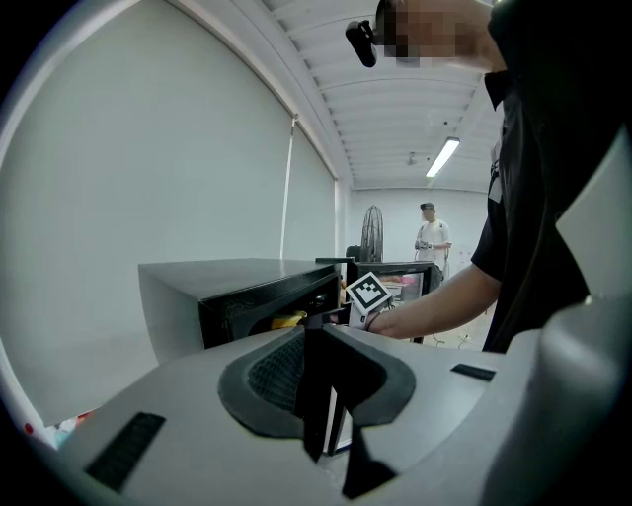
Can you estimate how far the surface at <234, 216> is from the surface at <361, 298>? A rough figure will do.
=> Roughly 88 centimetres.
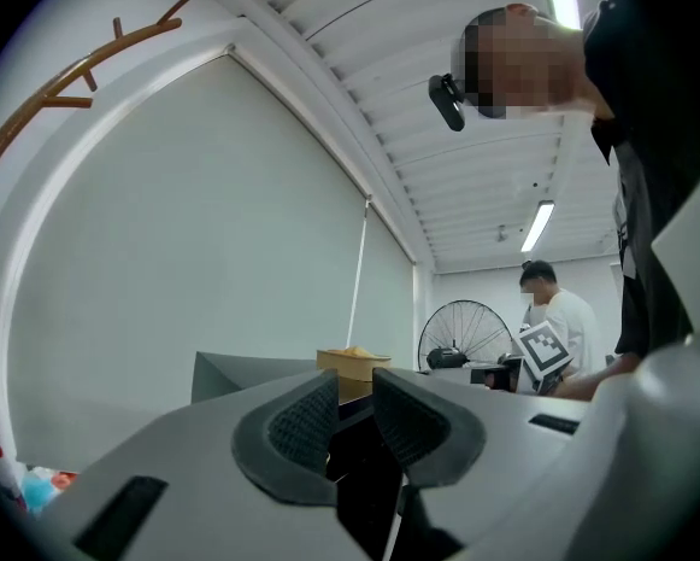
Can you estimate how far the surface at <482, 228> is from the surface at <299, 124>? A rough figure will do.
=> Roughly 274 centimetres.
